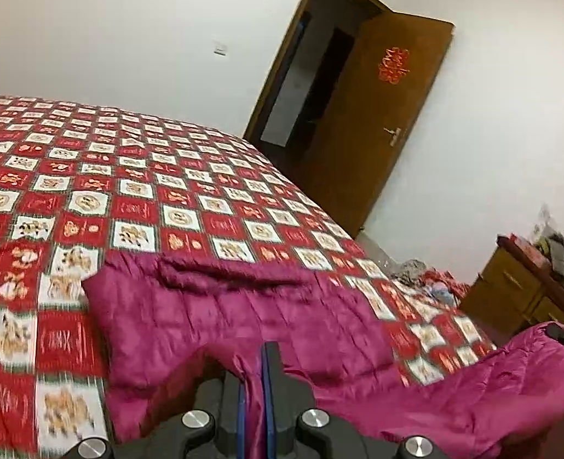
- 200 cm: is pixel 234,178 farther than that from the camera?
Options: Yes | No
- No
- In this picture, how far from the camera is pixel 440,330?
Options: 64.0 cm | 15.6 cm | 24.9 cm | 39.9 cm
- 64.0 cm
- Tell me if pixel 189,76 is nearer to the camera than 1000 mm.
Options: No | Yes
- No
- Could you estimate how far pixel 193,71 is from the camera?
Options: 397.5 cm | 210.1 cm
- 210.1 cm
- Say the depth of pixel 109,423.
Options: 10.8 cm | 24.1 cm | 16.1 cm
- 24.1 cm
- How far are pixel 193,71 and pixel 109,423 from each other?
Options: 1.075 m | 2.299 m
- 2.299 m
